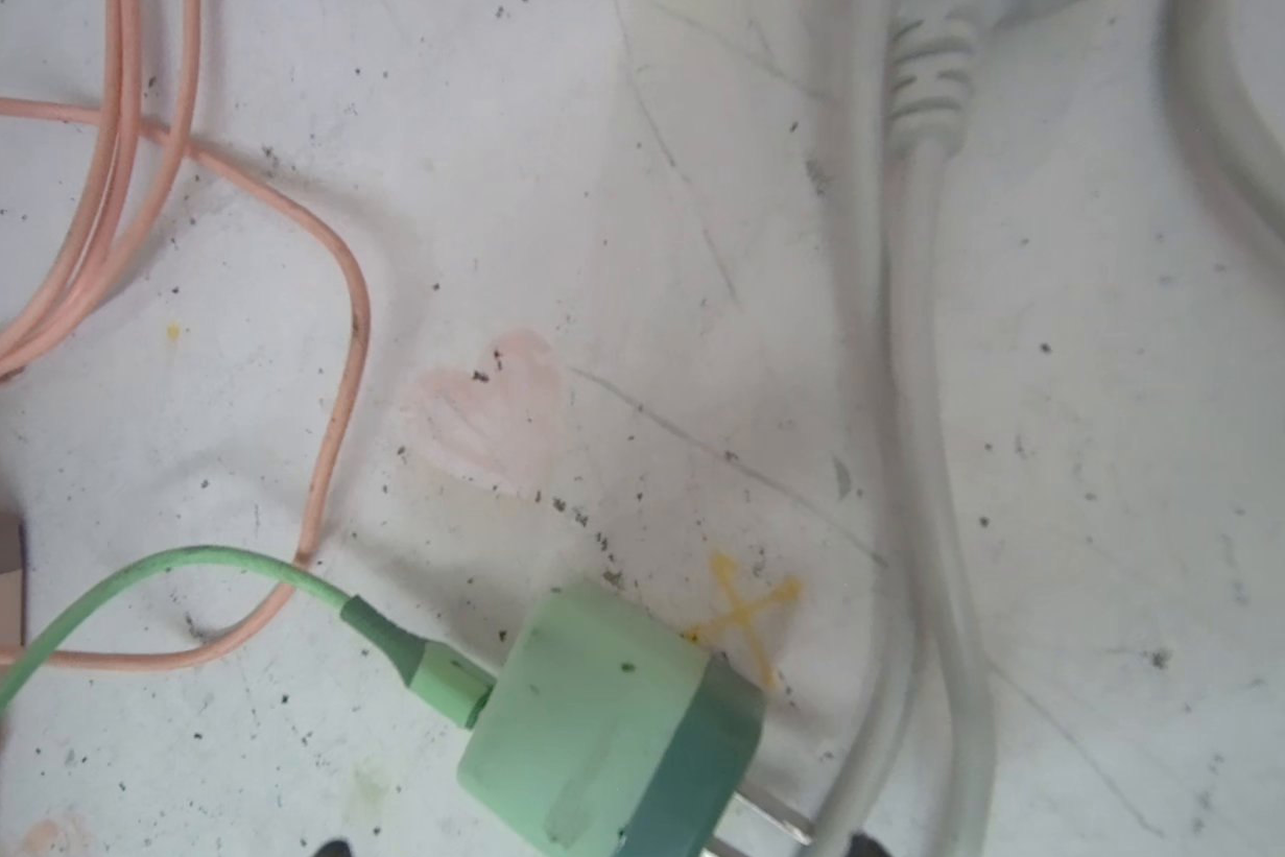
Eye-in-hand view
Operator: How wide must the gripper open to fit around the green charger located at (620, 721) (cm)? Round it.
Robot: 4 cm
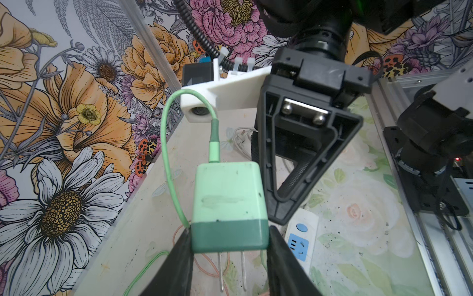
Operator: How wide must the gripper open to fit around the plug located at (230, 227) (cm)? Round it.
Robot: 4 cm
